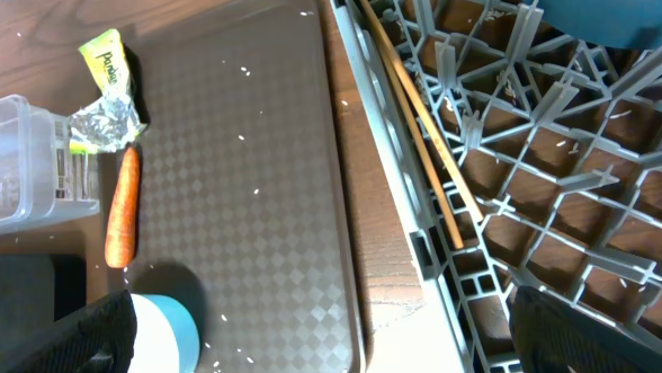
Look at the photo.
**From the camera, how far is the surface at (148,82)?
1. 0.904 m
2. 0.433 m
3. 0.207 m**
2

**Depth reading at the surface at (343,370)?
1. 0.129 m
2. 0.081 m
3. 0.328 m
4. 0.206 m**
3

**Nearer to camera: the surface at (230,8), or the surface at (381,260)?
1. the surface at (381,260)
2. the surface at (230,8)**
1

**What's the camera's distance to the surface at (264,123)?
1. 0.056 m
2. 0.373 m
3. 0.105 m
4. 0.198 m**
2

**What's the depth of the surface at (463,62) in this frame?
1. 0.629 m
2. 0.305 m
3. 0.212 m
4. 0.438 m**
2

**Can you estimate how far the surface at (463,62) is from the surface at (230,8)?
1. 0.123 m
2. 0.257 m
3. 0.028 m
4. 0.059 m**
2

